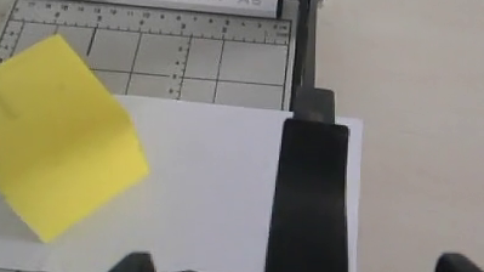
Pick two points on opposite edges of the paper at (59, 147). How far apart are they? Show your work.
True size ≈ 8.1 cm
Edges: (1, 65), (100, 205)
Size in the image = √((100 - 1)² + (205 - 65)²) = 171 px
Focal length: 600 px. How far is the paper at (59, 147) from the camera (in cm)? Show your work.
Distance from the camera = focal length × true size / size in the image = 600 × 8.1 / 171 = 28.4 cm
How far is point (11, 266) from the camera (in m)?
0.288
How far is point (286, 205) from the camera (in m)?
0.148
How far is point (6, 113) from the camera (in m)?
0.264
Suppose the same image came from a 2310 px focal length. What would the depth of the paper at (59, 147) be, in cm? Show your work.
Distance from the camera = focal length × true size / size in the image = 2310 × 8.1 / 171 = 109.4 cm
